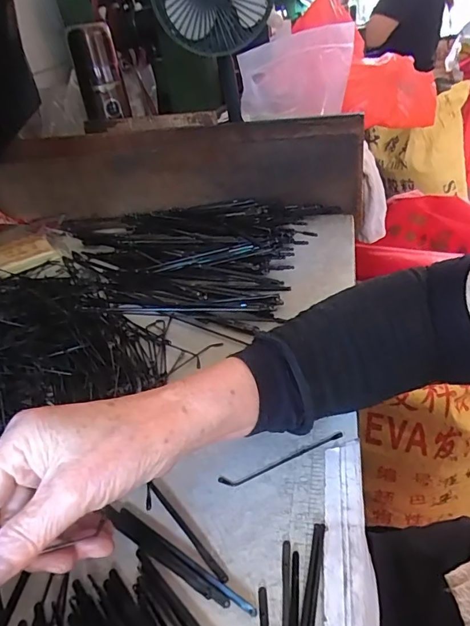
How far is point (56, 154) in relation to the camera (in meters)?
0.615

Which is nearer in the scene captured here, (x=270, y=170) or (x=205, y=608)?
(x=205, y=608)

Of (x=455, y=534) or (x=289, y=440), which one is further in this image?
(x=455, y=534)

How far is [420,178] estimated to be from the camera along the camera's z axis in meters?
1.479

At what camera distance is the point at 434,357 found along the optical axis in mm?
312

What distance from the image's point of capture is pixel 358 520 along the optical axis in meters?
0.257

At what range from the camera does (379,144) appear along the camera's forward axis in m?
1.559

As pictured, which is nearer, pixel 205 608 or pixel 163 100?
pixel 205 608

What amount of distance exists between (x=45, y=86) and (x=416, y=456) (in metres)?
0.876

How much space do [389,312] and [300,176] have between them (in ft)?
1.075

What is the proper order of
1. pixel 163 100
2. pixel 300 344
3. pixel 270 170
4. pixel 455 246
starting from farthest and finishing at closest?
pixel 163 100 → pixel 455 246 → pixel 270 170 → pixel 300 344

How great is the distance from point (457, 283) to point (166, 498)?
23.6 cm

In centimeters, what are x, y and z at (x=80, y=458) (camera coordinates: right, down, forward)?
(-7.3, 6.9, 21.6)

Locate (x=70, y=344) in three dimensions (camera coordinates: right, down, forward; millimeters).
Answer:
(-145, 28, 401)

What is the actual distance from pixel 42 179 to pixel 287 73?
36.5cm

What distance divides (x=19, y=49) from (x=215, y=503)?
586 millimetres

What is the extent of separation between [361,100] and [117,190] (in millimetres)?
469

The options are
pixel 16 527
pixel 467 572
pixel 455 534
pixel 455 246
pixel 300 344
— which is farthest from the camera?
pixel 455 246

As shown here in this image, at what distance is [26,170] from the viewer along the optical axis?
2.097ft

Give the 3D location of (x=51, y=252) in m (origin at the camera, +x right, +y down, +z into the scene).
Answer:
(-0.228, -0.075, 0.565)

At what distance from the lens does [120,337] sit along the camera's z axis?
1.368 ft

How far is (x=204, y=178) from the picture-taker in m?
0.604

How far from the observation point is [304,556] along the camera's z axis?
0.804 ft
